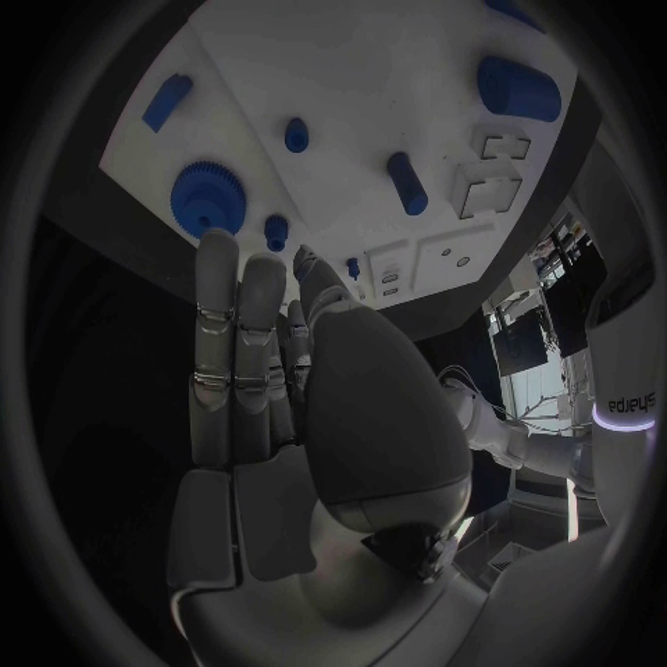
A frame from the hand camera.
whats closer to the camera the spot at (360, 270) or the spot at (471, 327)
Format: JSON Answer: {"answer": "spot at (360, 270)"}
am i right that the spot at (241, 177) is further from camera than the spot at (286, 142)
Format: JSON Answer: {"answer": true}
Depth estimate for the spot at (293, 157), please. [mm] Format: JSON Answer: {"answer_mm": 99}
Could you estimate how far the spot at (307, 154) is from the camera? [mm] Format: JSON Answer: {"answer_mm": 99}
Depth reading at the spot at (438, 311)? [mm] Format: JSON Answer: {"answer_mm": 436}
